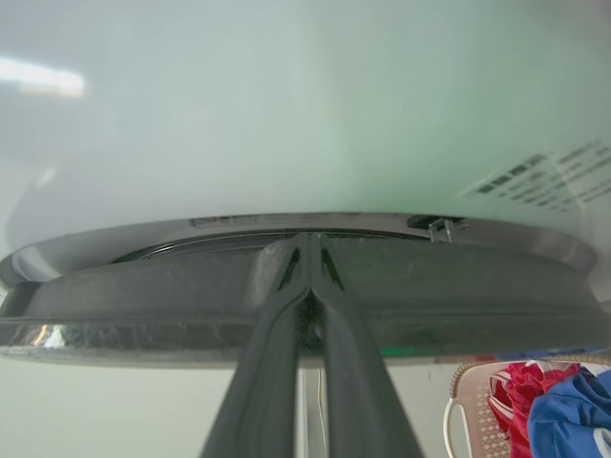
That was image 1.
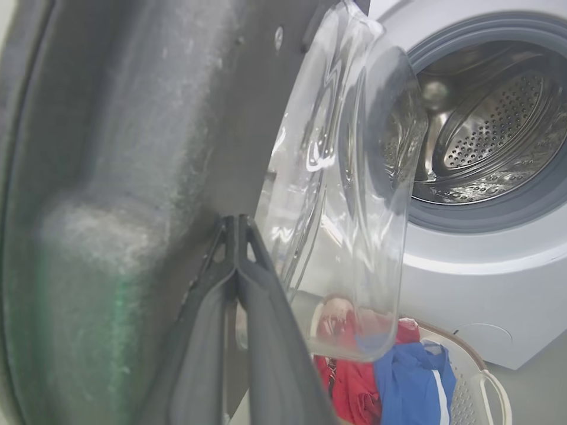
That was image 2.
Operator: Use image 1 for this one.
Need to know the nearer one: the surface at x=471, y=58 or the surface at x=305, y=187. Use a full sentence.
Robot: Between the surface at x=471, y=58 and the surface at x=305, y=187, the lens is nearest to the surface at x=471, y=58.
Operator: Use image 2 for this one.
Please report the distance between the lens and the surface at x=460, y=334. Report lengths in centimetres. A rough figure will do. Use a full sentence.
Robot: The range from the camera to the surface at x=460, y=334 is 67 centimetres.
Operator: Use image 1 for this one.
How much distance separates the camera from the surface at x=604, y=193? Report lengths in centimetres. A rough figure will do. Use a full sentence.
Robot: The distance between the lens and the surface at x=604, y=193 is 11 centimetres.
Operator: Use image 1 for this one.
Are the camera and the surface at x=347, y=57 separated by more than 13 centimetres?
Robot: No.
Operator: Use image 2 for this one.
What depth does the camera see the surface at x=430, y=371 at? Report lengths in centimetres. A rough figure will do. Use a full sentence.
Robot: Judging by eye, the surface at x=430, y=371 is 53 centimetres from the camera.
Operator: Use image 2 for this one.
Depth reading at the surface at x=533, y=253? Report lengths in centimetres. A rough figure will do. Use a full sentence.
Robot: The distance from the camera to the surface at x=533, y=253 is 54 centimetres.
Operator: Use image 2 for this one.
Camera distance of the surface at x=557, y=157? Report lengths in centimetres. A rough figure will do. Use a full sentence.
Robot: The surface at x=557, y=157 is at a depth of 48 centimetres.
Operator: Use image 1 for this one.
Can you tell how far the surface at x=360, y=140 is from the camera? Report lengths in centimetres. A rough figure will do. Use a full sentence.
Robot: Relative to the camera, the surface at x=360, y=140 sits at a depth of 8 centimetres.
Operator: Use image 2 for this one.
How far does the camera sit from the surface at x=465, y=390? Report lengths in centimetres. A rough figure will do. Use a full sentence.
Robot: The surface at x=465, y=390 is at a depth of 55 centimetres.
